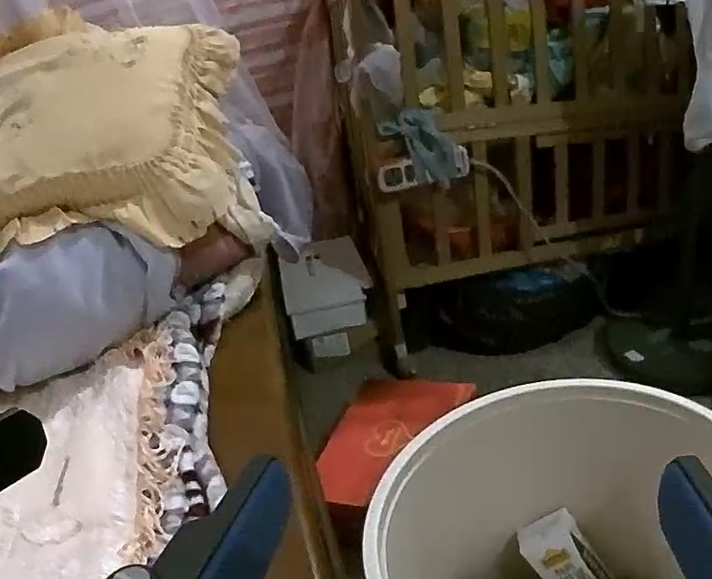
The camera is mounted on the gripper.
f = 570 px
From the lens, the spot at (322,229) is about 159.7 cm away.
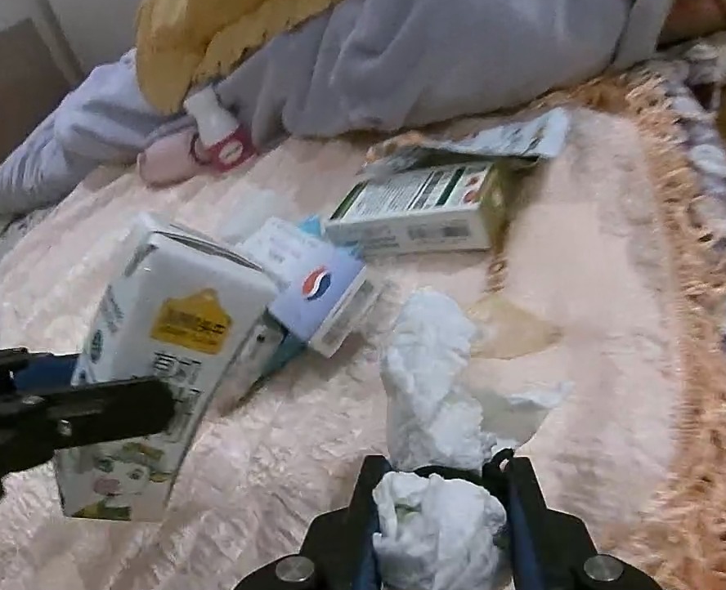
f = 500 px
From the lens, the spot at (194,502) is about 21.6 cm away.
